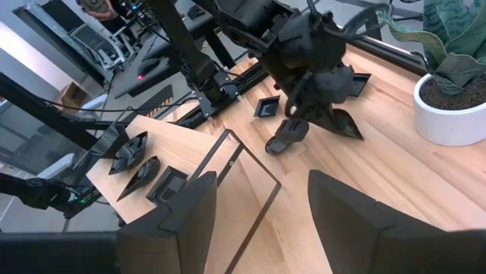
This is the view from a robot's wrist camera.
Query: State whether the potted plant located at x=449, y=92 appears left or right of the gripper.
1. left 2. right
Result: 2. right
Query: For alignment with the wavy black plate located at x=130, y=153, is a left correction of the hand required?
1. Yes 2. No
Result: 1. Yes
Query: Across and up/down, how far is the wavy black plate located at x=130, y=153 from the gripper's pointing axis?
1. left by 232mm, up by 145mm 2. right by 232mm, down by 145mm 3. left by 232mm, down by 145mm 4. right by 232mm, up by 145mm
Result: 3. left by 232mm, down by 145mm
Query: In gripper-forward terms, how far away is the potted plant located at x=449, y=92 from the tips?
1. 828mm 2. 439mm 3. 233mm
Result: 3. 233mm
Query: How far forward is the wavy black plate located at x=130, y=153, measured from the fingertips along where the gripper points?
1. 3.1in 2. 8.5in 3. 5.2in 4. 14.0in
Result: 4. 14.0in
